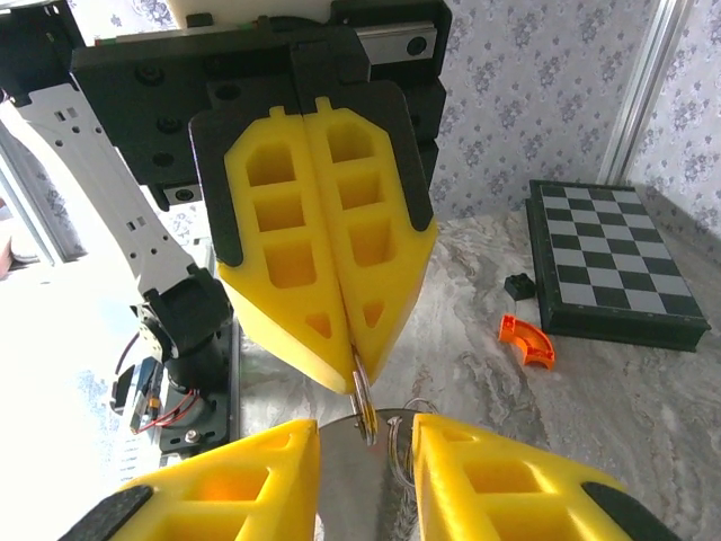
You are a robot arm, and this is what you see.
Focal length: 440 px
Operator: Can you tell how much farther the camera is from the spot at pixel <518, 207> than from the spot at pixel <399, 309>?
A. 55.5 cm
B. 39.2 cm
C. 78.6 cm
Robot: C. 78.6 cm
